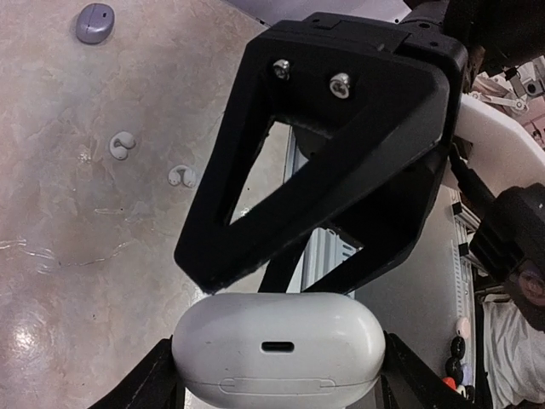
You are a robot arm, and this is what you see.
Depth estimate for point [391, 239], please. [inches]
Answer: Maybe 5.3 inches.
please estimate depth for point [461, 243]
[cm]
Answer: Looks like 64.6 centimetres.
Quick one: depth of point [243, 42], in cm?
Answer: About 43.4 centimetres from the camera.
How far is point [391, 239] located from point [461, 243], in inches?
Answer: I'd say 26.1 inches.
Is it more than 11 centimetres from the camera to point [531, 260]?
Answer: No
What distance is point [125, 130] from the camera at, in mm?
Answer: Depth: 275 millimetres.
